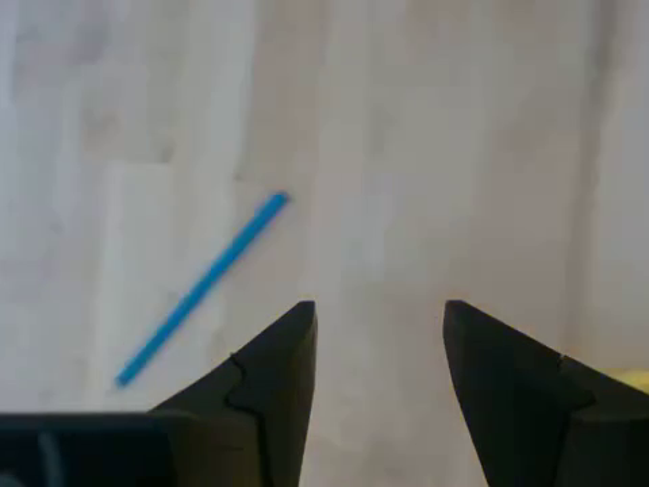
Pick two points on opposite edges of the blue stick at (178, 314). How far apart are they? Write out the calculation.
True size ~ 16.7 cm
Opposite edges: (118, 384), (285, 192)
Size in the image = sqrt((285 - 118)**2 + (384 - 192)**2) = 254 px
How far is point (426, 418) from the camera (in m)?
0.236
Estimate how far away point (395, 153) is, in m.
0.245
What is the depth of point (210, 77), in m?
0.275
